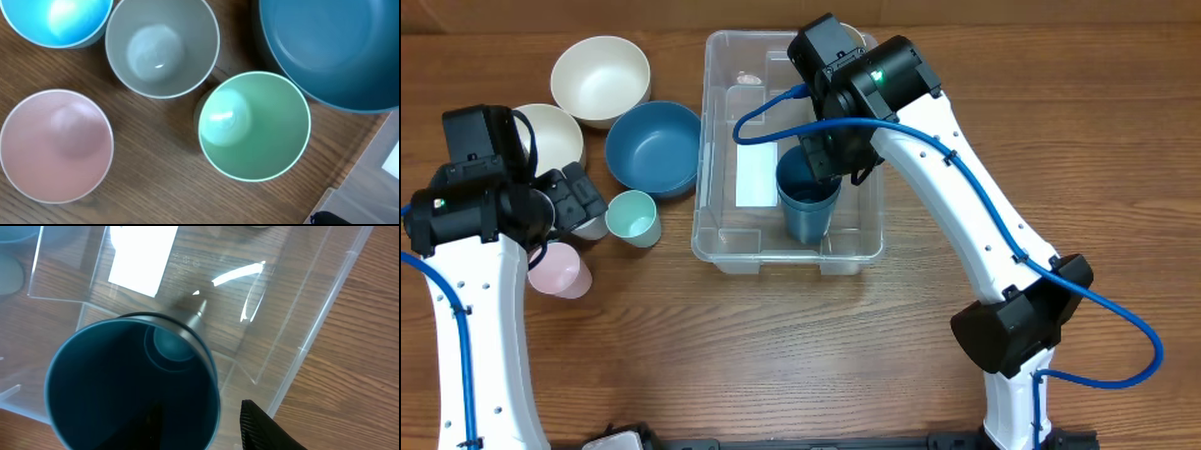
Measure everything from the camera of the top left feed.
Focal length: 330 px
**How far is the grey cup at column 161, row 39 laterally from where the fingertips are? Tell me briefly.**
Estimate: 1.0 centimeters to the right.

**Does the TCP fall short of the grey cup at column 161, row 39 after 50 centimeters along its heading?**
Nope

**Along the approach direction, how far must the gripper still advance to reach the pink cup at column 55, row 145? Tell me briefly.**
17.6 centimeters ahead.

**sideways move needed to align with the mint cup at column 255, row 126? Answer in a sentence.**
My estimate is 9.5 centimeters to the right.

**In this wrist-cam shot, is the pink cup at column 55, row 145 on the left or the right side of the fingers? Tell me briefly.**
Hmm, left.

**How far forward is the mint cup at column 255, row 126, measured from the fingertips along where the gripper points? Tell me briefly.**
19.0 centimeters in the pointing direction.

